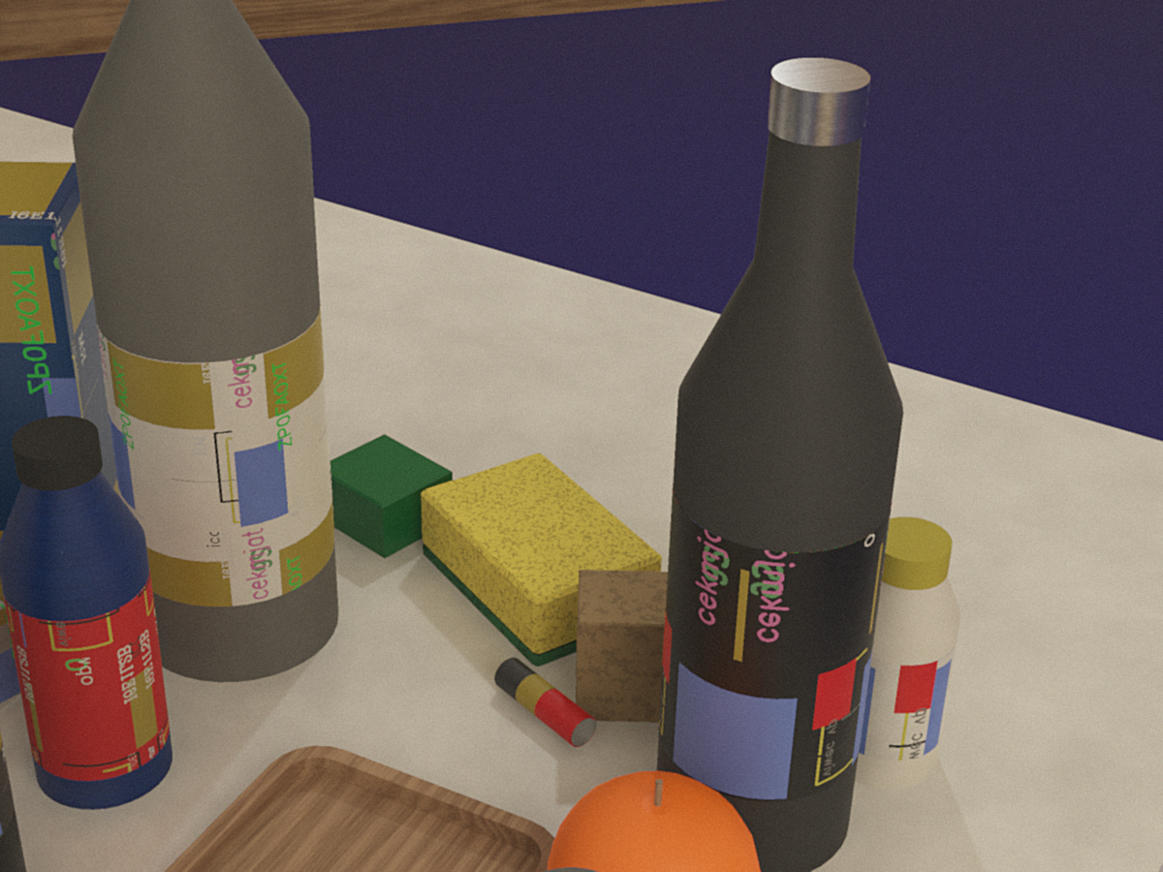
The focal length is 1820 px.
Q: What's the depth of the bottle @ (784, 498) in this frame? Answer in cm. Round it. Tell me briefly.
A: 59 cm or so.
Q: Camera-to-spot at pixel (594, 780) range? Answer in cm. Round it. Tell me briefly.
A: Depth: 73 cm.
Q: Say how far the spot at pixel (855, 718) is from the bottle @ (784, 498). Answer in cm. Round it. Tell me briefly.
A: Close to 11 cm.
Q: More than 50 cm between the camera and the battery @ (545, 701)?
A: Yes.
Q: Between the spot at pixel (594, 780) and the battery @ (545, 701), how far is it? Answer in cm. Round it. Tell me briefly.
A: roughly 4 cm
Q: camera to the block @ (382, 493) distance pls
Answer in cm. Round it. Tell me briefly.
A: I'd estimate 84 cm.
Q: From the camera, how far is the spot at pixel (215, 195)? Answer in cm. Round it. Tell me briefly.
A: It's 66 cm away.
